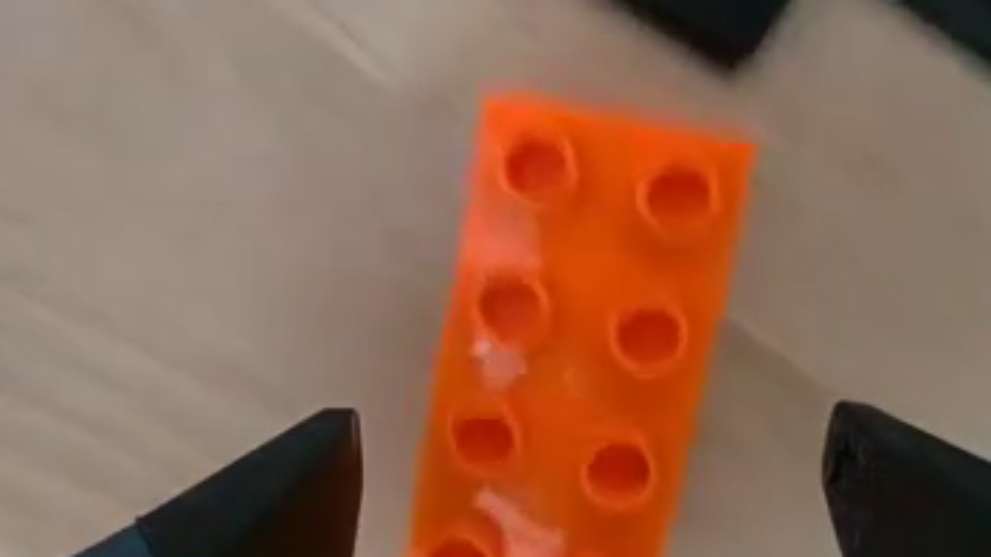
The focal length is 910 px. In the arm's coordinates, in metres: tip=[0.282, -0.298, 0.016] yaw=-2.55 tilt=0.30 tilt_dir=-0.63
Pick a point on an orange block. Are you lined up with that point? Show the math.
Orange block: pixel (581, 369)
Spot straight below the gripper: (593, 454)
Gap right in the image ≈ -0.001 m
Gap up in the image ≈ 0.011 m
Image right, in the arm's axes = (cos(yaw), sin(yaw)) = (cos(-2.55), sin(-2.55)) = (-0.830, -0.558)
Image up, in the arm's axes = (-sin(yaw), cos(yaw)) = (0.558, -0.830)
Move = gap right × image right + gap up × image up = -0.001 × (-0.830, -0.558) + 0.011 × (0.558, -0.830) = (0.007, -0.009) m
Target = tip + move = (0.282, -0.298) + (0.007, -0.009) = (0.289, -0.307) m
Length of the move = √(0.007² + (-0.009)²) = 0.011 m
Lined up (within 0.02 m)? 0.011 < 0.02, so yes
